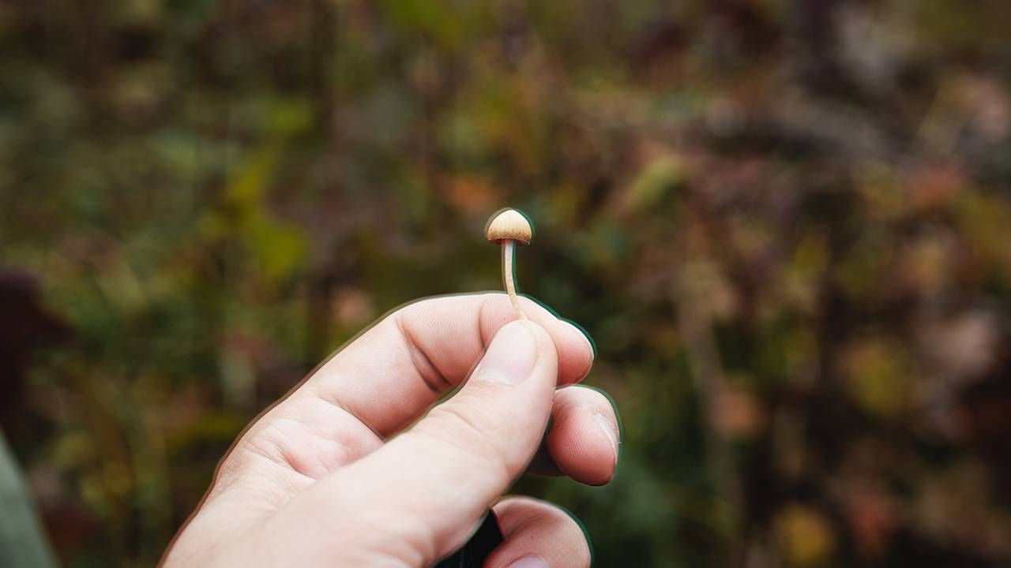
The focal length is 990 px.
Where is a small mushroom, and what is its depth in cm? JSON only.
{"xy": [508, 238], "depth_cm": 23.0}
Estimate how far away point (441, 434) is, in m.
0.191
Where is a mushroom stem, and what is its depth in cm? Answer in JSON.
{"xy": [511, 276], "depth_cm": 23.0}
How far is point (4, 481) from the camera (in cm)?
25.6
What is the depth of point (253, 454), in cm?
22.2
